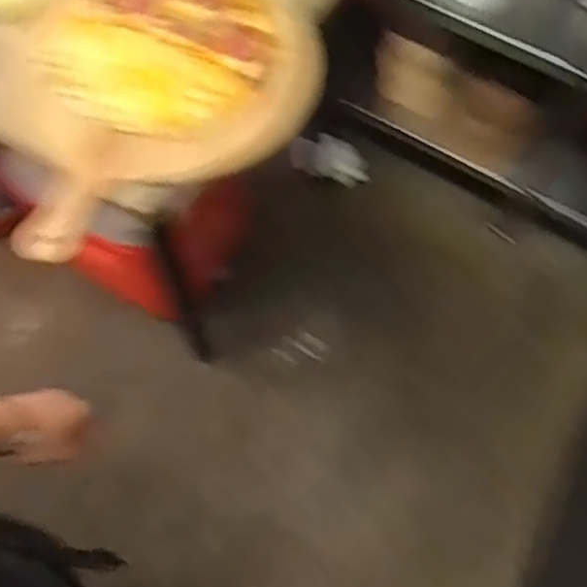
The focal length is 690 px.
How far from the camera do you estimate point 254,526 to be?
1.44 m

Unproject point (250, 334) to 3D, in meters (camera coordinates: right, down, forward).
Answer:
(-0.093, 0.085, 1.537)

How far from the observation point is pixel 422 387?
1.55m

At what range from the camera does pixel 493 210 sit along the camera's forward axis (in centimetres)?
157.2

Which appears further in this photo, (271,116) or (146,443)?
(146,443)

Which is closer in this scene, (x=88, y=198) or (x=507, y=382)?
(x=88, y=198)

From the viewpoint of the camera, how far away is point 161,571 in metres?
1.34

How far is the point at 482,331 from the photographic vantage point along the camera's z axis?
1.56 meters

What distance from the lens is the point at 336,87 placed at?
150.8 centimetres

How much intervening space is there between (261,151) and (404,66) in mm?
770

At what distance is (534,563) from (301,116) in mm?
1059

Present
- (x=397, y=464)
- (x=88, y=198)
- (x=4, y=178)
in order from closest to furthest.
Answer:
(x=88, y=198), (x=4, y=178), (x=397, y=464)

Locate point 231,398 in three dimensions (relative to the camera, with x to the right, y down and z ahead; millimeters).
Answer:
(-131, 220, 1508)

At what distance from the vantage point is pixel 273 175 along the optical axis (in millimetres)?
1544

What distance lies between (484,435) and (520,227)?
472 mm

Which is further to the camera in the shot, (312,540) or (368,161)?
(368,161)

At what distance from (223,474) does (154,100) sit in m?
0.90

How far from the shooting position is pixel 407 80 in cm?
144.9

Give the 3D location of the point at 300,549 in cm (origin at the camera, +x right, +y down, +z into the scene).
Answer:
(1.6, 51.0, 143.2)

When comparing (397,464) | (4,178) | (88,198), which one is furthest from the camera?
(397,464)

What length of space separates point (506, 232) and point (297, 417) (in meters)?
0.63

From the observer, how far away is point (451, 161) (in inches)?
61.42

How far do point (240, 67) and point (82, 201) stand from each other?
239 mm
